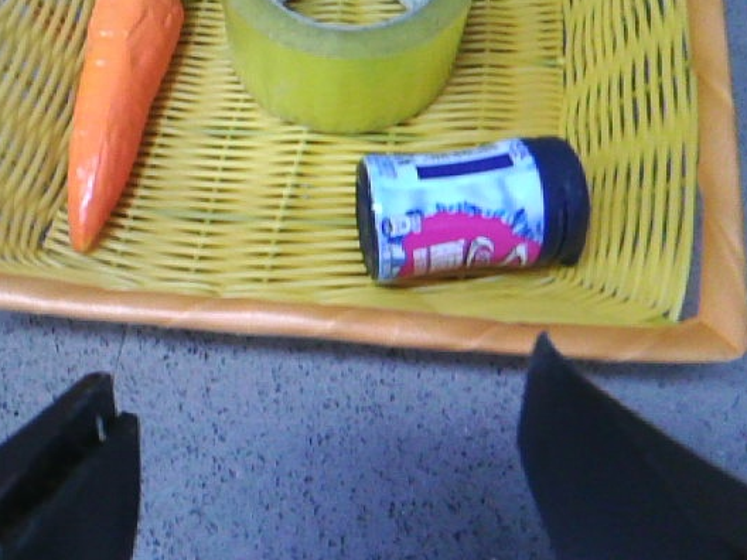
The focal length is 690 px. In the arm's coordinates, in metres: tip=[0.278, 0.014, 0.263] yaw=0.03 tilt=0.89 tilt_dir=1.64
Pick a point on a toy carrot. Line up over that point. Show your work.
Toy carrot: pixel (136, 16)
Spot straight below the gripper: (348, 534)
Offset right in the picture ≈ -0.084 m
Offset up in the picture ≈ 0.207 m
Picture right, in the arm's axes = (cos(yaw), sin(yaw)) = (cos(0.03), sin(0.03)) = (1.000, 0.030)
Picture up, in the arm's axes = (-sin(yaw), cos(yaw)) = (-0.030, 1.000)
Move = offset right · picture right + offset up · picture up = -0.084 · (1.000, 0.030) + 0.207 · (-0.030, 1.000) = (-0.090, 0.204) m
Target = tip + move = (0.278, 0.014) + (-0.090, 0.204) = (0.188, 0.218) m
Length of the move = √((-0.090)² + 0.204²) = 0.223 m
Lined up to begin with (within 0.02 m)? 0.223 ≥ 0.02, so no
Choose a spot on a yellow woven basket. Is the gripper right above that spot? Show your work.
Yellow woven basket: pixel (594, 48)
Spot straight below the gripper: (348, 534)
Offset right in the picture ≈ 0.118 m
Offset up in the picture ≈ 0.193 m
Picture right, in the arm's axes = (cos(yaw), sin(yaw)) = (cos(0.03), sin(0.03)) = (1.000, 0.030)
Picture up, in the arm's axes = (-sin(yaw), cos(yaw)) = (-0.030, 1.000)
Move = offset right · picture right + offset up · picture up = 0.118 · (1.000, 0.030) + 0.193 · (-0.030, 1.000) = (0.112, 0.197) m
Target = tip + move = (0.278, 0.014) + (0.112, 0.197) = (0.390, 0.211) m
Length of the move = √(0.112² + 0.197²) = 0.227 m
Lined up (within 0.02 m)? 0.227 ≥ 0.02, so no
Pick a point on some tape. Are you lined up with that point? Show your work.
Tape: pixel (328, 77)
Spot straight below the gripper: (348, 534)
Offset right in the picture ≈ 0.000 m
Offset up in the picture ≈ 0.164 m
Picture right, in the arm's axes = (cos(yaw), sin(yaw)) = (cos(0.03), sin(0.03)) = (1.000, 0.030)
Picture up, in the arm's axes = (-sin(yaw), cos(yaw)) = (-0.030, 1.000)
Move = offset right · picture right + offset up · picture up = 0.000 · (1.000, 0.030) + 0.164 · (-0.030, 1.000) = (-0.005, 0.164) m
Target = tip + move = (0.278, 0.014) + (-0.005, 0.164) = (0.273, 0.178) m
Length of the move = √((-0.005)² + 0.164²) = 0.164 m
Lined up (within 0.02 m)? 0.164 ≥ 0.02, so no
